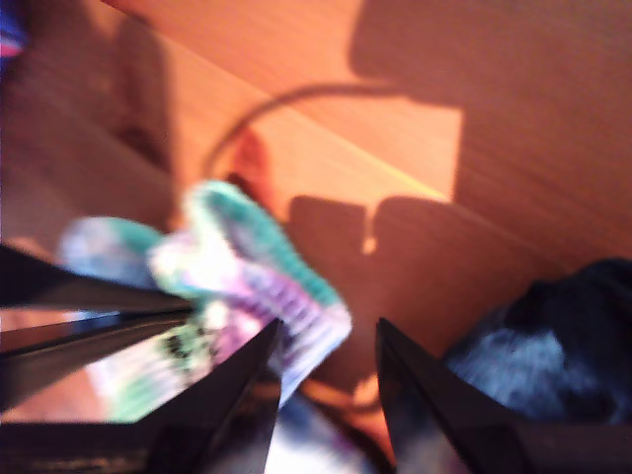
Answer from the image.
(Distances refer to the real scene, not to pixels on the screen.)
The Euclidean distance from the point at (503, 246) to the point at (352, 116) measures 58 mm.
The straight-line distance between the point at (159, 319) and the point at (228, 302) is 26 mm.
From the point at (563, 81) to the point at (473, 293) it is 58 mm.
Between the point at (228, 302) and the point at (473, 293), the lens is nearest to the point at (473, 293).
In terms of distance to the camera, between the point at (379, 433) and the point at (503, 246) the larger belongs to the point at (379, 433).
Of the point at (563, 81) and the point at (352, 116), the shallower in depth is the point at (563, 81).
